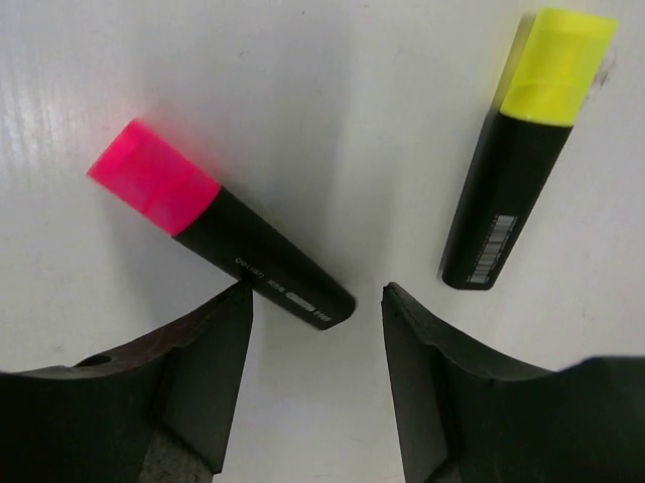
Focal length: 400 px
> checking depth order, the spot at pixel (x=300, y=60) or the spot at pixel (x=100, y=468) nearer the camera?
That would be the spot at pixel (x=100, y=468).
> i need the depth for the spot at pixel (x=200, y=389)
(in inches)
3.6 inches from the camera.
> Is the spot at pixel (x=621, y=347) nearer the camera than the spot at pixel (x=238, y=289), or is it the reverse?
The spot at pixel (x=238, y=289) is the nearer one.
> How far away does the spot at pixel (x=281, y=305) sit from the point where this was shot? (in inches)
Its depth is about 6.2 inches.
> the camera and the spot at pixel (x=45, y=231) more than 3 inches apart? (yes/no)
yes
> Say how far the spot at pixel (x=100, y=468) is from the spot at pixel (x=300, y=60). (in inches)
About 4.4 inches, straight-line.
